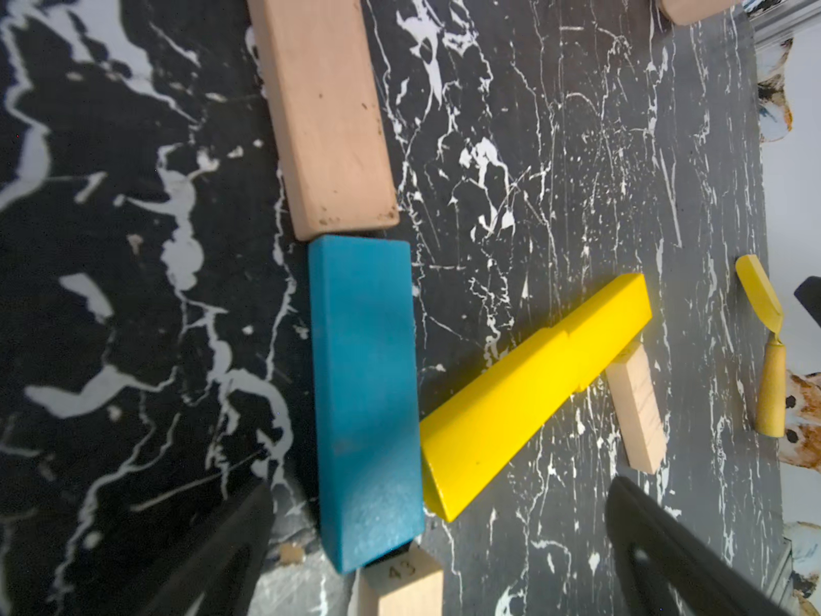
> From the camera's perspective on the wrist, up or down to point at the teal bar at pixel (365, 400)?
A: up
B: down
A
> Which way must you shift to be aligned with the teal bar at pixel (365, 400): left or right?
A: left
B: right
A
